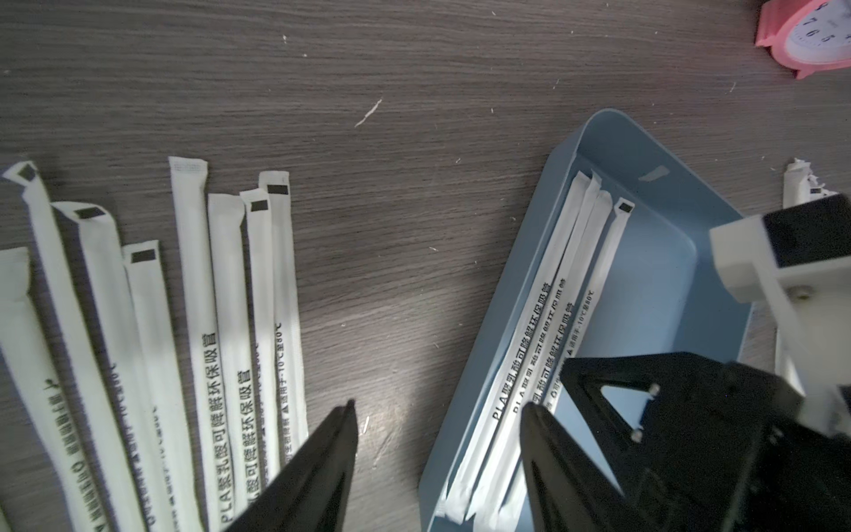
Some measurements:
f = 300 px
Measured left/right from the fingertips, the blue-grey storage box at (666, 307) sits 0.192 meters right.
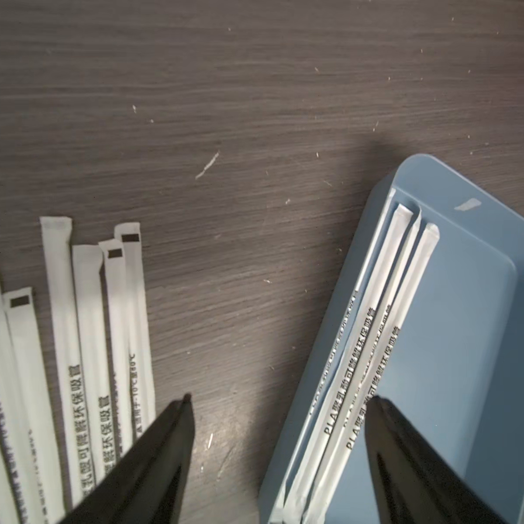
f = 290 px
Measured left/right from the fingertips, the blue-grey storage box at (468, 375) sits 0.167 meters right.
